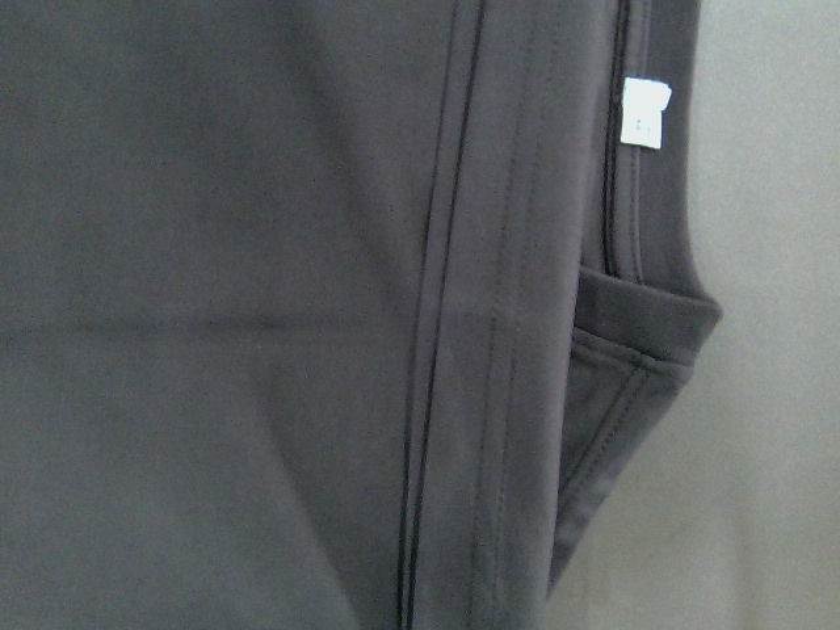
<question>From this vantage point, how far off is the stitched hem seen at [446, 328]? Give it in m. Answer in a sentence.</question>
<answer>The stitched hem seen at [446, 328] sits about 0.169 meters away.</answer>
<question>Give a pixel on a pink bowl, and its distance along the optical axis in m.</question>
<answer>I can't tell, because I don't see any pink bowl.</answer>
<question>How much does the white neck tag measure along its longest side? Give it in m. Answer in a sentence.</question>
<answer>It's about 0.020 meters long.</answer>
